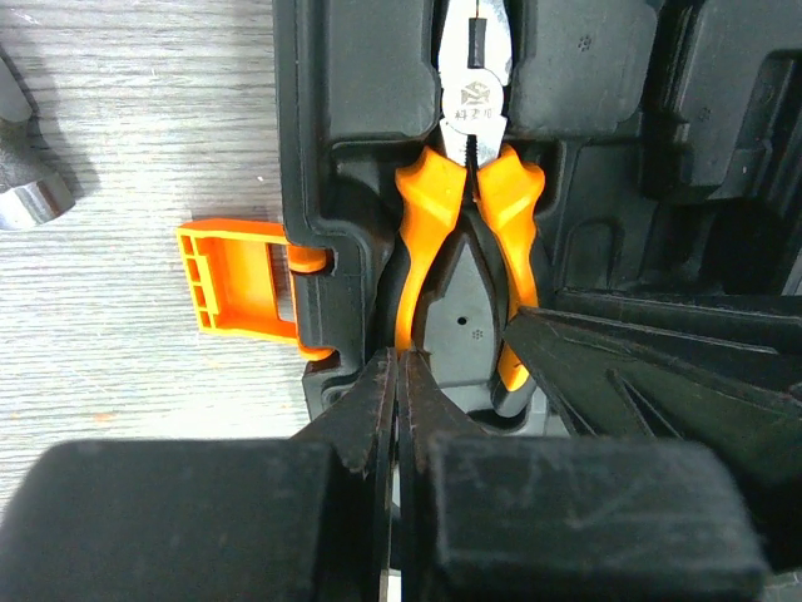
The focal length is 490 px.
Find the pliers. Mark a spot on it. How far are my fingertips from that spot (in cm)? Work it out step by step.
Where the fingertips would meet: at (393, 359), depth ≈ 14.9 cm
Pliers: at (474, 57), depth ≈ 11.4 cm
Forward = object depth - fingertip depth = 11.4 - 14.9 = -3.5 cm
Right of the fingertips ≈ 1.9 cm
Down from the fingertips ≈ -7.4 cm
Distance = √(forward² + right² + down²) = √((-3.5)² + 1.9² + (-7.4)²) = 8.4 cm
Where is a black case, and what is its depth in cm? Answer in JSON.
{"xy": [656, 107], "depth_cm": 12.8}
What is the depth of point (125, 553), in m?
0.03
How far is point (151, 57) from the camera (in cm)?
12.7
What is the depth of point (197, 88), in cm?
13.2
